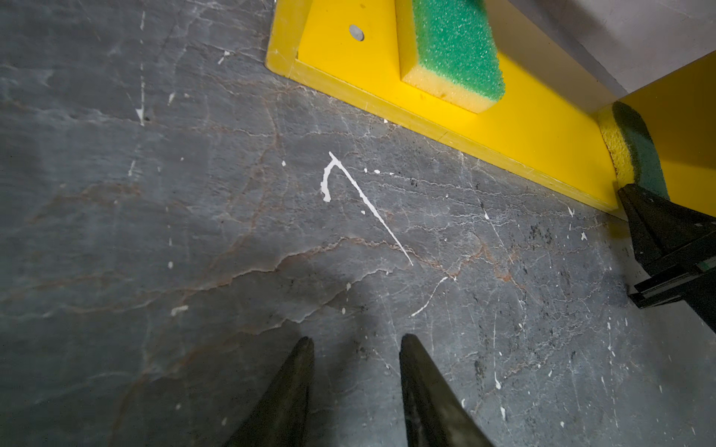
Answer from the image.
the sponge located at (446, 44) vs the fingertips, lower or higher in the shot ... Higher.
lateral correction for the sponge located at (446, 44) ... Right.
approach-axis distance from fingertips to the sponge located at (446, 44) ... 108 mm.
